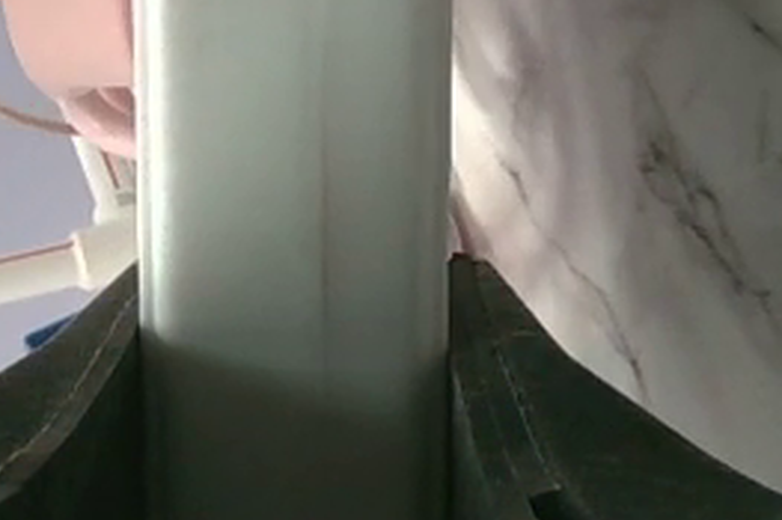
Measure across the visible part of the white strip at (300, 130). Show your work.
True size ≈ 2.8 cm
Edge pixels: (141, 130), (444, 130)
Size in the image = 444 − 141 = 303 px
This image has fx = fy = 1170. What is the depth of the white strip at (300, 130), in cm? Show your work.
Distance from the camera = focal length × true size ÷ size in the image = 1170 × 2.8 ÷ 303 = 10.8 cm
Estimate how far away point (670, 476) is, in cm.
7.9
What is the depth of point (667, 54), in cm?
16.8
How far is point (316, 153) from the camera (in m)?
0.108
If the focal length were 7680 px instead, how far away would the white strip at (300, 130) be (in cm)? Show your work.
Distance from the camera = focal length × true size ÷ size in the image = 7680 × 2.8 ÷ 303 = 71.0 cm
